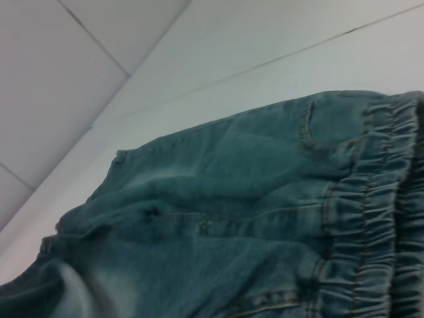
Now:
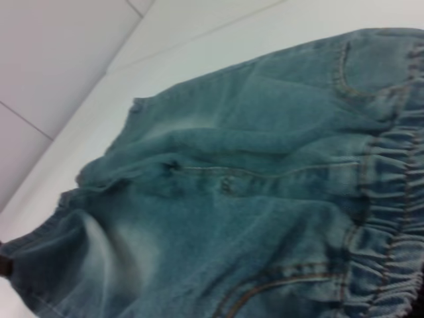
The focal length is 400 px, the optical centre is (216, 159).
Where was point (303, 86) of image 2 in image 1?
[275, 139]
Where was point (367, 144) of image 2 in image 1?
[329, 188]
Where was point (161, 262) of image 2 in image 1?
[139, 305]
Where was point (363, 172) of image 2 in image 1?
[326, 213]
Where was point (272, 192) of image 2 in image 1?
[247, 233]
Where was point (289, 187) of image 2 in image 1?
[262, 228]
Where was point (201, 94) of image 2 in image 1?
[183, 146]
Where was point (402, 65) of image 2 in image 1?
[358, 122]
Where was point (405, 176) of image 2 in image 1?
[362, 215]
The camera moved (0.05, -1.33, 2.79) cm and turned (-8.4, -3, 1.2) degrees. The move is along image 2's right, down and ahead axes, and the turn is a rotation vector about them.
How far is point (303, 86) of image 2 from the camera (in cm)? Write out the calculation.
Match in image 1: (275, 139)
Lens distortion: small
Without the rotation = (275, 139) rotated by (8.4, 3, -1.2) degrees = (297, 77)
Disparity in y = 77 - 86 = -9 px, too small to triangulate
Depth by eye ~ 33.1 cm
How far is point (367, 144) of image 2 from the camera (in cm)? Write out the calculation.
Match in image 1: (329, 188)
Lens distortion: small
Without the rotation = (329, 188) rotated by (8.4, 3, -1.2) degrees = (352, 127)
Disparity in y = 127 - 144 = -17 px
Pixels from centre = 127 - 159 = -32 px
Depth = (focal length * move down - pixels from centre * move ahead) / disparity = (400 * (-1.33) - (-32) * 2.79) / (-17) = (-532 - (-89.28)) / (-17) = -442.72 / (-17) = 26.0 cm
